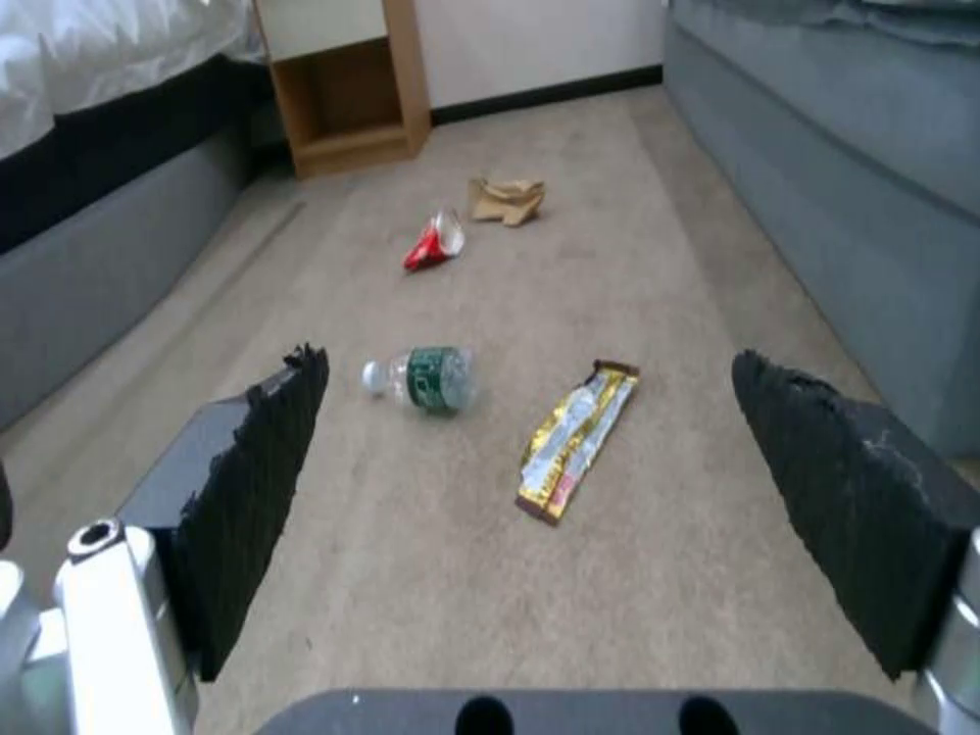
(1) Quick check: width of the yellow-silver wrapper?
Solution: about 0.069 m
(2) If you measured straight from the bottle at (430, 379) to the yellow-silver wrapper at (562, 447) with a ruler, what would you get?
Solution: about 0.175 m
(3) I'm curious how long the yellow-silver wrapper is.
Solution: about 0.200 m
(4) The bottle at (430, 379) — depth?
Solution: about 0.613 m
